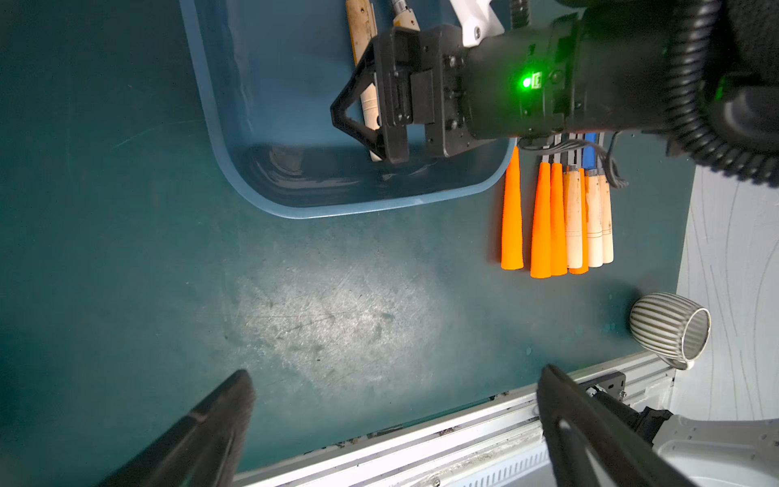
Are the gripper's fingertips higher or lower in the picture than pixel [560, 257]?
Lower
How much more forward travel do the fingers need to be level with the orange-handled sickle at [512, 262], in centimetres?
23.4 cm
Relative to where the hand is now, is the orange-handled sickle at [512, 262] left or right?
Right
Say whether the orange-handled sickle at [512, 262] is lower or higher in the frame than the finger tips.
Higher
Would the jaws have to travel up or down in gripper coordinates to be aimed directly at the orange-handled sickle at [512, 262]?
Down
